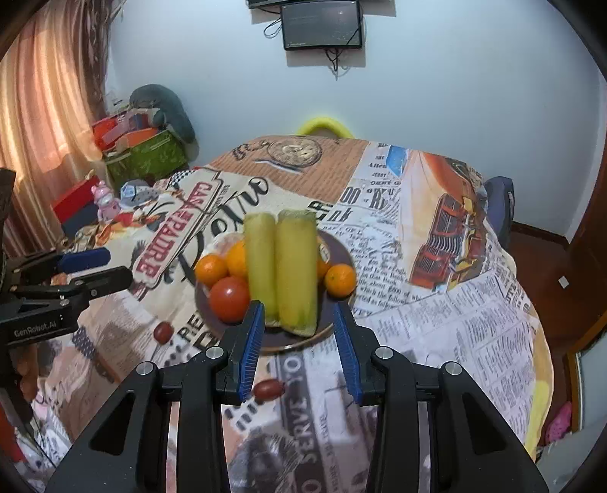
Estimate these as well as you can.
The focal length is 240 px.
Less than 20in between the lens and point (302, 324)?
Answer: yes
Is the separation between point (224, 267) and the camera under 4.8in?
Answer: no
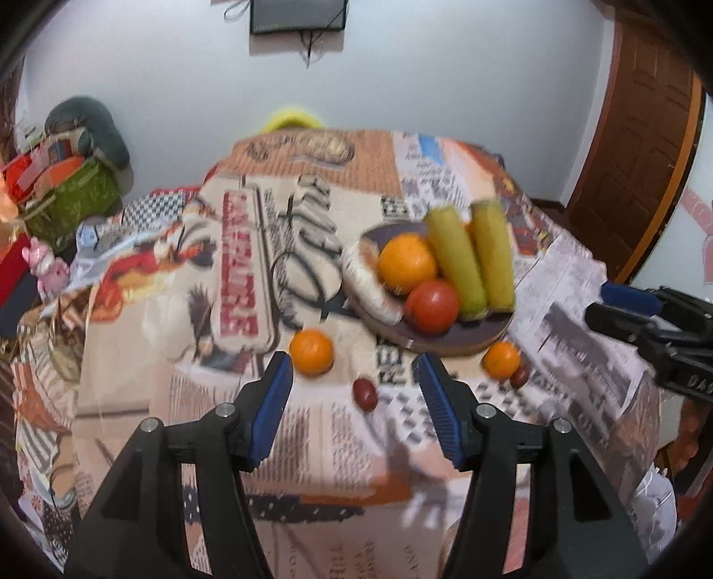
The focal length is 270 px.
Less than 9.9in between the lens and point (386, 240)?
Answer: no
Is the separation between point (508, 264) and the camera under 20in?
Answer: yes
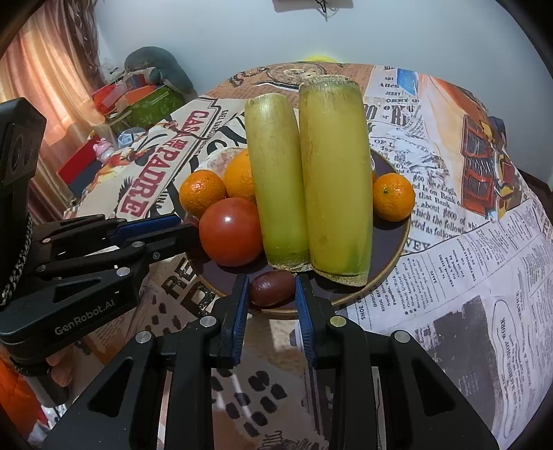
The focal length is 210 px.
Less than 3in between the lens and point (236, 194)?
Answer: no
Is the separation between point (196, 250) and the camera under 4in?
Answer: no
